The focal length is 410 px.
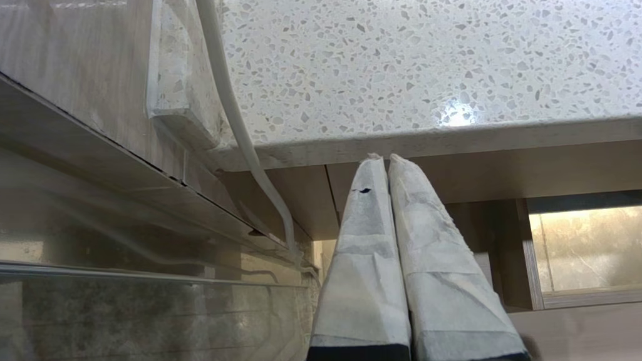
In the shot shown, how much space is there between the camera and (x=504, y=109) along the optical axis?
0.517 ft

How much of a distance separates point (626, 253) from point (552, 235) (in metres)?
0.13

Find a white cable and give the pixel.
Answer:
(218, 84)

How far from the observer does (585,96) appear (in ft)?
0.52

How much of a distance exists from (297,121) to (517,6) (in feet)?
0.36

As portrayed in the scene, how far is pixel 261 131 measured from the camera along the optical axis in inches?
6.34

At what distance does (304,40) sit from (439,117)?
2.55 inches

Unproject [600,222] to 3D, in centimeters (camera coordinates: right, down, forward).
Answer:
(46.0, 7.0, 63.4)

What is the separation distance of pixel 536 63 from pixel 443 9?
4.6cm

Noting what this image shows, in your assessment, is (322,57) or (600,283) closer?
(322,57)

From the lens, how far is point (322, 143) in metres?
0.16

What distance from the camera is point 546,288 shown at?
0.61 meters

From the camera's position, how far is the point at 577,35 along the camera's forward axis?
0.17 meters

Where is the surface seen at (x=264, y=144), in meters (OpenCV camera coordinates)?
(-0.023, -0.014, 0.161)

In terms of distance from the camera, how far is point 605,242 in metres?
0.63

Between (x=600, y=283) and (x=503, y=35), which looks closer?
(x=503, y=35)

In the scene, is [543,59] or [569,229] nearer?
[543,59]

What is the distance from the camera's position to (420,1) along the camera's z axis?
17.3 centimetres
